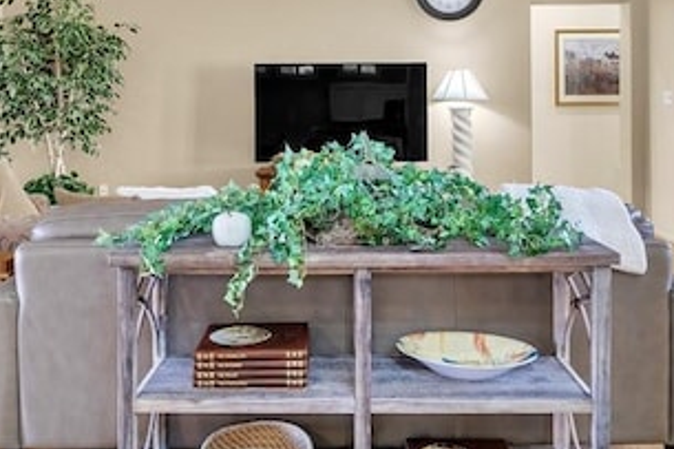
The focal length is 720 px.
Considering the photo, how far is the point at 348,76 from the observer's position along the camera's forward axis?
5571 mm

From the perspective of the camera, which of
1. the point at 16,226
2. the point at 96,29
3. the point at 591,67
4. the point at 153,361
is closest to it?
the point at 153,361

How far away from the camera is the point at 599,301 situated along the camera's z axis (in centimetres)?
157

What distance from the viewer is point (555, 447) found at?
197cm

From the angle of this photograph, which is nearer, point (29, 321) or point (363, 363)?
point (363, 363)

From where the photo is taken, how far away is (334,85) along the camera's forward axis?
5.58m

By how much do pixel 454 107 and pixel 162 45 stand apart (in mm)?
2429

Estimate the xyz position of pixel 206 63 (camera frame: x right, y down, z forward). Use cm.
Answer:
(-107, -133, 575)

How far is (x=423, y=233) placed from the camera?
5.30 feet

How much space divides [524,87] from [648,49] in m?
1.07

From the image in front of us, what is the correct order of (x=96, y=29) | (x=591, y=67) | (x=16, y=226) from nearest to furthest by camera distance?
(x=16, y=226), (x=96, y=29), (x=591, y=67)

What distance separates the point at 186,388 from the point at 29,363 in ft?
1.80

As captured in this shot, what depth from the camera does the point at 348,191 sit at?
5.23 ft

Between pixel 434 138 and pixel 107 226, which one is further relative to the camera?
pixel 434 138

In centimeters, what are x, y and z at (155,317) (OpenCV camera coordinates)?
(-46, 23, 187)

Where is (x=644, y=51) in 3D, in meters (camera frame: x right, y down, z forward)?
(2.53, -1.42, 5.77)

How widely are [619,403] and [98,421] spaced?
4.53 ft

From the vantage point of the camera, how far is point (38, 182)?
4.72m

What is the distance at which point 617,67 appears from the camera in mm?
6942

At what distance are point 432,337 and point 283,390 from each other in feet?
1.40

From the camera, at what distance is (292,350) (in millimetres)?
1670

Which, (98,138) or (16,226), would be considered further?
(98,138)

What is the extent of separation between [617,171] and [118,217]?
5.98 metres
